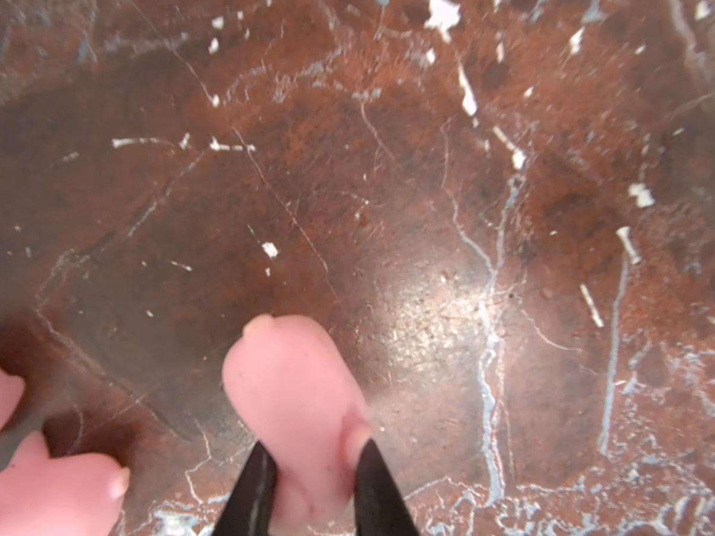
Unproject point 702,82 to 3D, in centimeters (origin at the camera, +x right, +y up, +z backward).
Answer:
(10.4, 5.3, -12.9)

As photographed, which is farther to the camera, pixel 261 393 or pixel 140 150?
pixel 140 150

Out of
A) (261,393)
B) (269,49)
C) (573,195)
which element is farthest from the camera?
(573,195)

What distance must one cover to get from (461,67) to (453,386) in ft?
0.313

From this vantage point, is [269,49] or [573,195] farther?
[573,195]

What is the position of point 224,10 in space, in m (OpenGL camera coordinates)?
(-0.039, 0.070, -0.108)

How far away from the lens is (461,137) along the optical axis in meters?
0.124

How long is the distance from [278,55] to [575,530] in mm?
183

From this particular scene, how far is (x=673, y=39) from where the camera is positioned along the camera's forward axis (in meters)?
0.125

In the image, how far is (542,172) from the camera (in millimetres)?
129

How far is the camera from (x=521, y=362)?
14.2cm

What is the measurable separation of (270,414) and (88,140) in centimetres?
9.4

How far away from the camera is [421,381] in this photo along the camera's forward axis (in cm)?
13.9

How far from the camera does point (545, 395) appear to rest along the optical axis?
0.477 feet

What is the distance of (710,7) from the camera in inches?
4.89

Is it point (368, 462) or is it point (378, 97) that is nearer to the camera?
point (368, 462)

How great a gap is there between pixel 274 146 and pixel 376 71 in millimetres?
37

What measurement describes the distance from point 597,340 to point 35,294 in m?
0.184

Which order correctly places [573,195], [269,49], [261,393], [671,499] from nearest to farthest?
[261,393] < [269,49] < [573,195] < [671,499]

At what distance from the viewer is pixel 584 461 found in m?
0.152

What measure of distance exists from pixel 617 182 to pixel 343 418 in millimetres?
110

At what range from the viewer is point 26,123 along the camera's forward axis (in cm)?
10.7

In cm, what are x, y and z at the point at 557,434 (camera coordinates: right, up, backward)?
(6.7, -5.3, -14.9)
